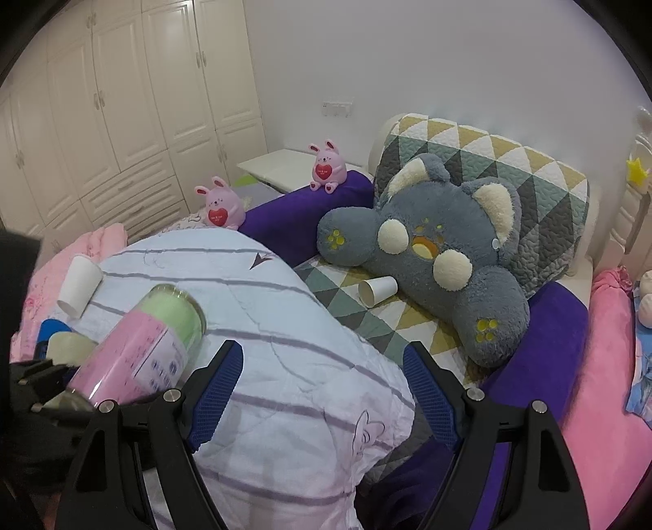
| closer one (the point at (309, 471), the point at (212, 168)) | the point at (309, 471) |
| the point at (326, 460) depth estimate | 14.5 centimeters |
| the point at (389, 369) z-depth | 24.6 centimeters |
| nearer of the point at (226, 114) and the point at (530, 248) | the point at (530, 248) |
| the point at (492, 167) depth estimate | 49.5 centimeters |
